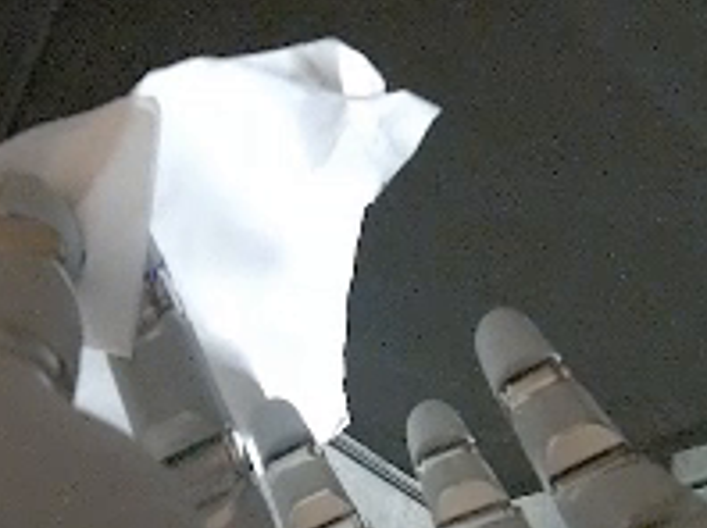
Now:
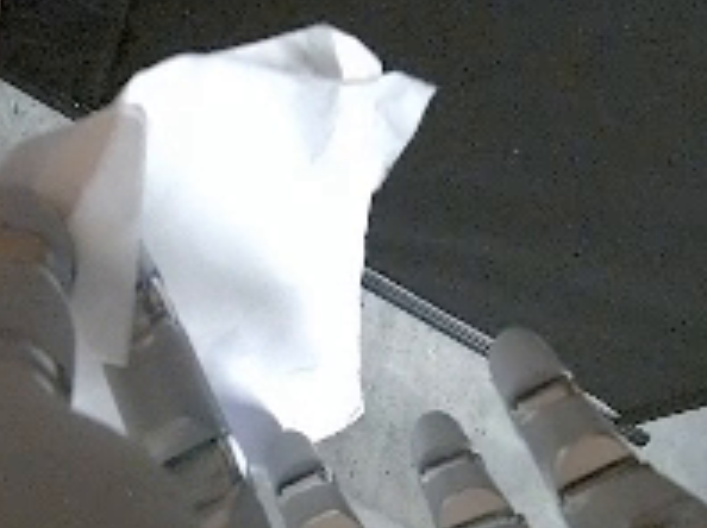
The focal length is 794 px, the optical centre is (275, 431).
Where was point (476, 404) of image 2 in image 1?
hidden
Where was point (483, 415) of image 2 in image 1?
hidden
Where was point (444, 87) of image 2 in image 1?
hidden
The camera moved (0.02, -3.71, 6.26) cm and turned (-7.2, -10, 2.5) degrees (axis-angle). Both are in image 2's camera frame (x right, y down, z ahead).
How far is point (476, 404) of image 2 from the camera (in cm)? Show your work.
Same point in image 1: hidden, so can't triangulate
Depth: about 108.7 cm
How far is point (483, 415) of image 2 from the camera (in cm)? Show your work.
Same point in image 1: hidden, so can't triangulate
Depth: about 108.7 cm
